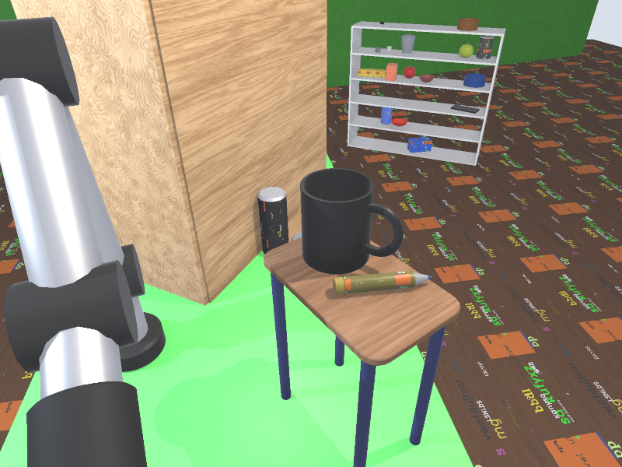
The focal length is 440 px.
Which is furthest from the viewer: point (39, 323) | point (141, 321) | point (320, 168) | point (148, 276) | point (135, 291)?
point (320, 168)

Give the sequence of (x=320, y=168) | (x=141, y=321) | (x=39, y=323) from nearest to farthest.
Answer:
(x=39, y=323) → (x=141, y=321) → (x=320, y=168)

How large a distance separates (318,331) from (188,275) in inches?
9.23

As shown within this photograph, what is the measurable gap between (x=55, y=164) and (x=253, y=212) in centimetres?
47.6

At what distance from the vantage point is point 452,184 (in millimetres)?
2407

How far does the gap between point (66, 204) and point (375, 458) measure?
440 mm

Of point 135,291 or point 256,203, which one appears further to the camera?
point 256,203

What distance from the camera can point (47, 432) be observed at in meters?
0.283

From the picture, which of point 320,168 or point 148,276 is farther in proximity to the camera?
point 320,168

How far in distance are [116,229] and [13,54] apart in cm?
44.3

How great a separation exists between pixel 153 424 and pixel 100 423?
0.309 m

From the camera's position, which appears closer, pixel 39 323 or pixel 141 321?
pixel 39 323

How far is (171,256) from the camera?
719 mm

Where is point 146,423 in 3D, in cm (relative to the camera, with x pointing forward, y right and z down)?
(56.9, -21.5, 24.7)

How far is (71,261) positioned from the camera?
34.1cm

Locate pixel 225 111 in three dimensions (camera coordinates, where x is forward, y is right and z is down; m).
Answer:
(0.664, -0.131, -0.186)

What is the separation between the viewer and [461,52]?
2.359 meters

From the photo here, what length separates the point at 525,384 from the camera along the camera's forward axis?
1329mm

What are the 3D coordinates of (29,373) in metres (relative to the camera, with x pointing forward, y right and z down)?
(1.394, -0.899, 0.446)

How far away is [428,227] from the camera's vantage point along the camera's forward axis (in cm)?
205.2

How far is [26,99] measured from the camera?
347mm

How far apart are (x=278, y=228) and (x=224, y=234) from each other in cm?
11.5

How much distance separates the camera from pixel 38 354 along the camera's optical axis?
12.75 inches
